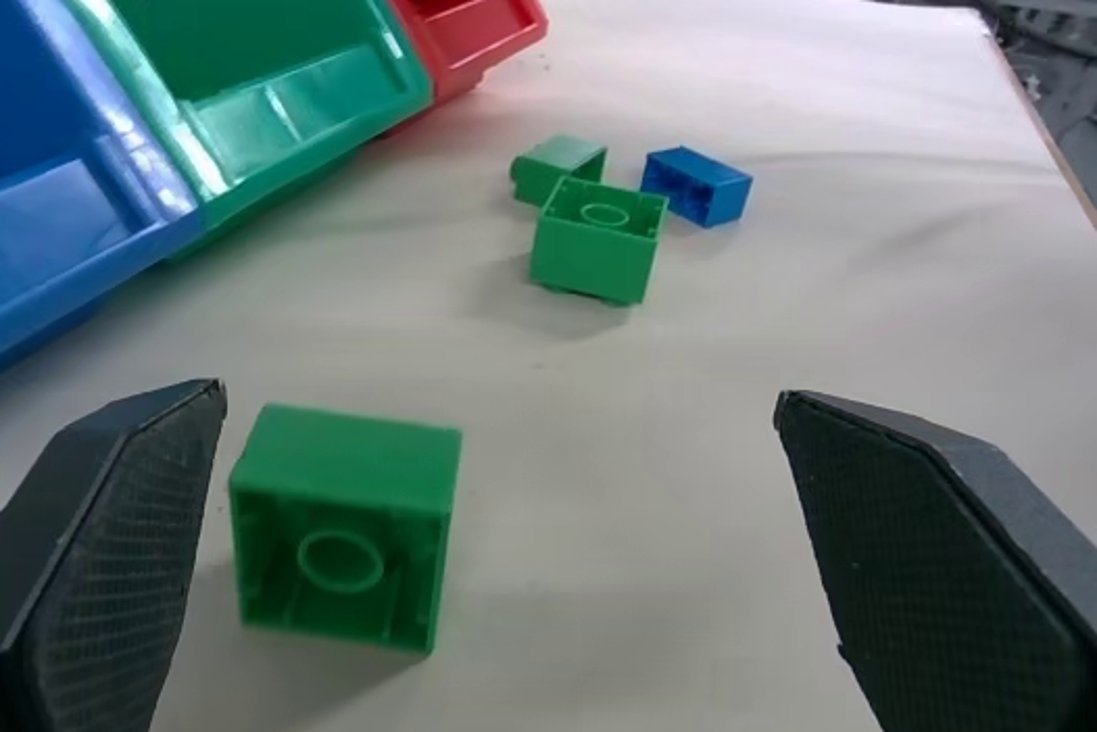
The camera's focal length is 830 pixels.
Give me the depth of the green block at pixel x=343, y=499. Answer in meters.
0.115 meters
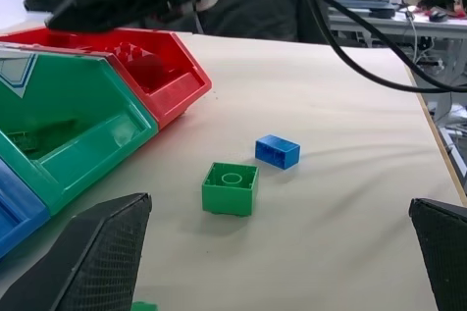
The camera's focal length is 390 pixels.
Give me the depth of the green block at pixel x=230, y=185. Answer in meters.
0.249 meters
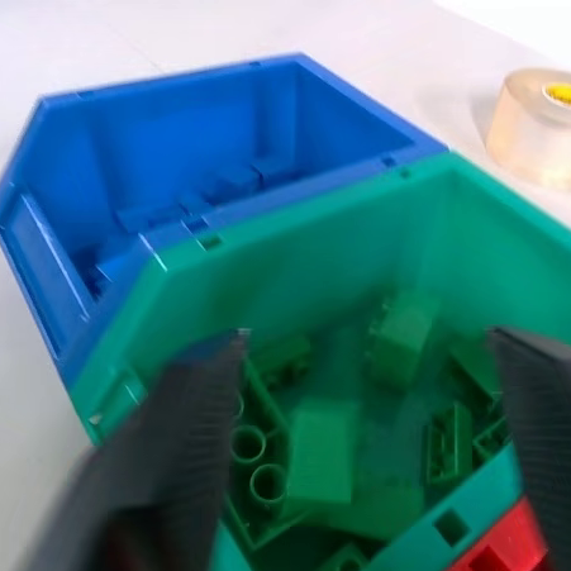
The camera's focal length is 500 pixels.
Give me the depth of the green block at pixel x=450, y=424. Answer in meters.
0.198 meters
